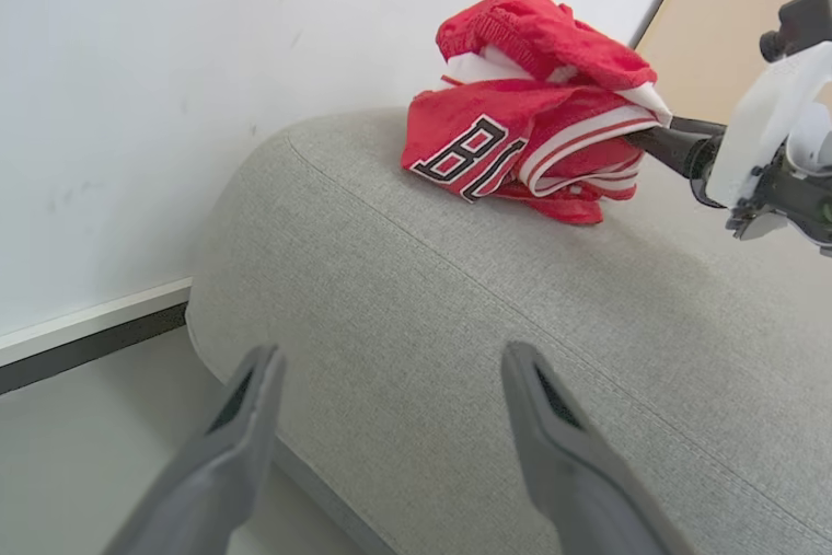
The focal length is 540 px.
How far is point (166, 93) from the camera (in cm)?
46.4
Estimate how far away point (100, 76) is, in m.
0.41
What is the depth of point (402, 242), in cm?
36.5
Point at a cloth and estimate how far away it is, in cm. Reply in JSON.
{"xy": [541, 97], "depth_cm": 33.6}
